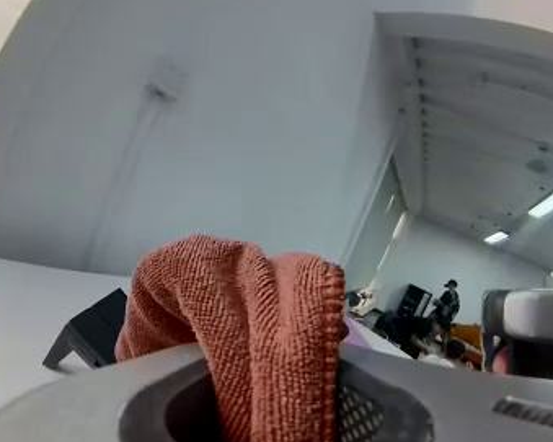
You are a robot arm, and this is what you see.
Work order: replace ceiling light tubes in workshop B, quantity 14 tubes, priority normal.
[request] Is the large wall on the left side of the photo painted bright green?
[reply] No, the wall is a pale grey or white.
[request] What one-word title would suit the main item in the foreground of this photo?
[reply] Towel
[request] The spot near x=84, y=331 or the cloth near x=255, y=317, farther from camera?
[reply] spot near x=84, y=331
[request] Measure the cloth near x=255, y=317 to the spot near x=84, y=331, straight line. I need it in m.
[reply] 0.26
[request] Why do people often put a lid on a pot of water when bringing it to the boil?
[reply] A lid traps heat and steam, so the water boils faster.
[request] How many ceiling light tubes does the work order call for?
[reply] 14 tubes
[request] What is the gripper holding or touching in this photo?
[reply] It appears to be holding a reddish, textured cloth.
